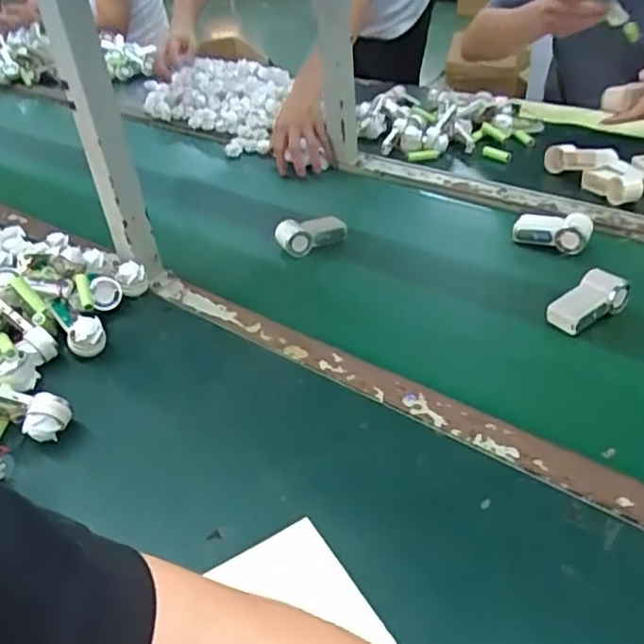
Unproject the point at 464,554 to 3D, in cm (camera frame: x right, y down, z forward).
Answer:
(11.4, 18.6, 50.4)

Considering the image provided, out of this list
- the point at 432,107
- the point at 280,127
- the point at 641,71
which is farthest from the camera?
the point at 432,107

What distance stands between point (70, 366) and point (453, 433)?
1.445 feet

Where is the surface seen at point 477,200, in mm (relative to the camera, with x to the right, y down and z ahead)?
(258, -202, 1048)

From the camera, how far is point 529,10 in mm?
1187

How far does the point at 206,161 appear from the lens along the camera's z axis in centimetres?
135.9

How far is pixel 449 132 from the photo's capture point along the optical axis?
1213 mm

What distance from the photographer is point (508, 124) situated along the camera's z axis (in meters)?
1.24

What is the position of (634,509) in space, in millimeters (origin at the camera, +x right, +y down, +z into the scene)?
(256, 153, 516)

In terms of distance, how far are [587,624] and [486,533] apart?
0.10 metres

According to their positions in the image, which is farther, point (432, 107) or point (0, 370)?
point (432, 107)

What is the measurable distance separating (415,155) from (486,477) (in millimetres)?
760

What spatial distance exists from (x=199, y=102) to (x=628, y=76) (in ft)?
2.96

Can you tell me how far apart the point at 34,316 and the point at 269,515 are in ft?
1.28

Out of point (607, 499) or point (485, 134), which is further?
point (485, 134)

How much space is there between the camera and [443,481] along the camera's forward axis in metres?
0.57

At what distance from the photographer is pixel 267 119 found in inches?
54.45

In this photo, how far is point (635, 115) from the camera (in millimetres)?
1092

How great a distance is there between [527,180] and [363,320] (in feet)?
1.30

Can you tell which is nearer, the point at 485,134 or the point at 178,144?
the point at 485,134

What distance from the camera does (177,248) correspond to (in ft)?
3.31

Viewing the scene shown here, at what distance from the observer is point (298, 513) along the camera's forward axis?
544mm

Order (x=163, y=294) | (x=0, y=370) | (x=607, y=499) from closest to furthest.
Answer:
(x=607, y=499)
(x=0, y=370)
(x=163, y=294)
